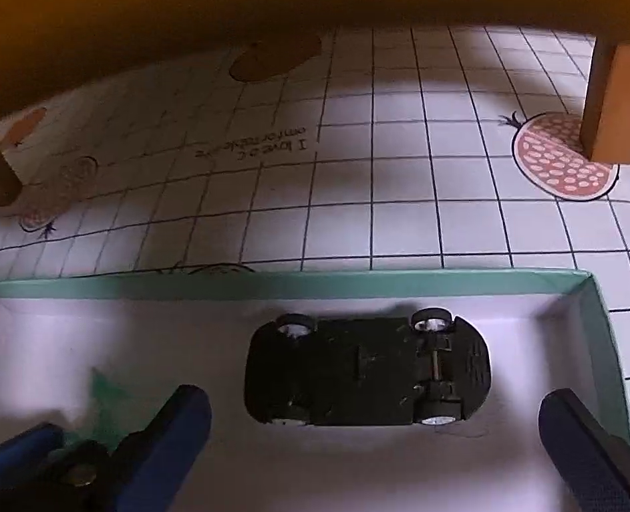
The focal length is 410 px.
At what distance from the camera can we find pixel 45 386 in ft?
0.519

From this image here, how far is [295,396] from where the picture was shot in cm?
11.3

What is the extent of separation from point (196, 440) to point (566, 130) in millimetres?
223

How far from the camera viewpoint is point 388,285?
0.426 feet

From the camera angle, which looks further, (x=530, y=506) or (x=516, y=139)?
(x=516, y=139)

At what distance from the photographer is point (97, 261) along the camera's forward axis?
7.80 inches

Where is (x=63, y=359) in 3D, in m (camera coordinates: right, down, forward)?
(-0.120, 0.047, 0.164)

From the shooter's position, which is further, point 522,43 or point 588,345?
point 522,43

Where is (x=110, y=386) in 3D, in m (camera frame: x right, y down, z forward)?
(-0.088, 0.053, 0.153)

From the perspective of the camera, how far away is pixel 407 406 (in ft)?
0.345

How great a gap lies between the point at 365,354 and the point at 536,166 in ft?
0.432

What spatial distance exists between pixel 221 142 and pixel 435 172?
122 millimetres

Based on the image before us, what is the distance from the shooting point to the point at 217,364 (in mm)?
149

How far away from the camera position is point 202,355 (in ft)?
0.499

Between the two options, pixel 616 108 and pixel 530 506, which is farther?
pixel 616 108

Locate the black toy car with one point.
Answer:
(367, 370)

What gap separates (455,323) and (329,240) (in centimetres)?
7.3

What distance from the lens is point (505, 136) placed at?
0.190m
